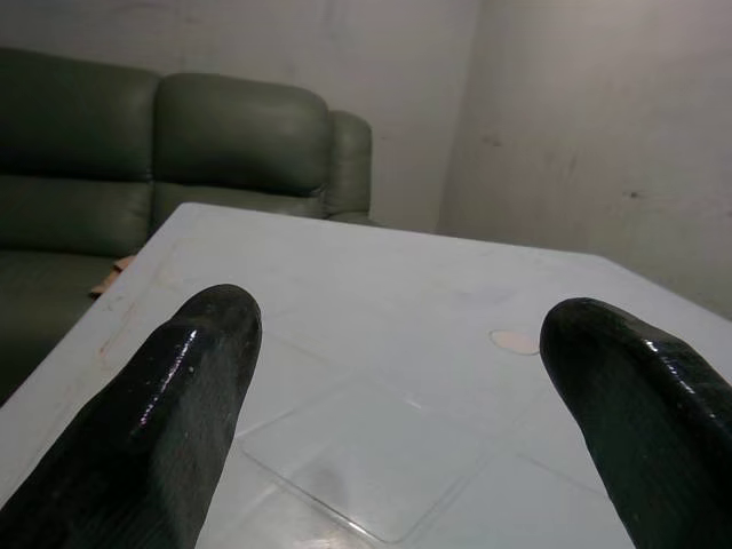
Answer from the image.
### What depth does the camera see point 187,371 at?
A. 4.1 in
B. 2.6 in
B

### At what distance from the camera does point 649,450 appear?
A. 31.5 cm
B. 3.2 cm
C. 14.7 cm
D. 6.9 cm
D

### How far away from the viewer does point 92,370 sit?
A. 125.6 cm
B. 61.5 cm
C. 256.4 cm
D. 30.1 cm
D

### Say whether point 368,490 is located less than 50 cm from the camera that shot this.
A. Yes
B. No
A

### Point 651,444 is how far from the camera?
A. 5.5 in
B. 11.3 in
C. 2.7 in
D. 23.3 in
C

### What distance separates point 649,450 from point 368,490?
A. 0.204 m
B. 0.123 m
A

